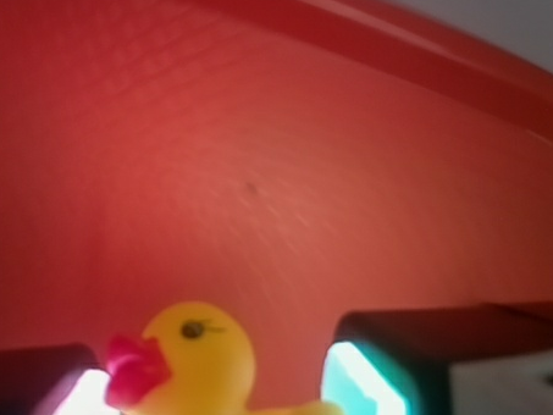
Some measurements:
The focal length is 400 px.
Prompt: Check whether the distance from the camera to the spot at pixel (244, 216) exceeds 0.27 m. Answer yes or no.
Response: No.

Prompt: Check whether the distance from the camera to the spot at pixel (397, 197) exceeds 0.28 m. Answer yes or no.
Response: No.

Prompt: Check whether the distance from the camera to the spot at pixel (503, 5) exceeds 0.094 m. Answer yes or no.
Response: Yes.

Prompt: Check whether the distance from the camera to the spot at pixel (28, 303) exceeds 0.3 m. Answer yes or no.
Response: No.

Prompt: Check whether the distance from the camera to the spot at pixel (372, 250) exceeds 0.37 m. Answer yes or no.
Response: No.

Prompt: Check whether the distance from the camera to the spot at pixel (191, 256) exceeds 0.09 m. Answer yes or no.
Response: Yes.

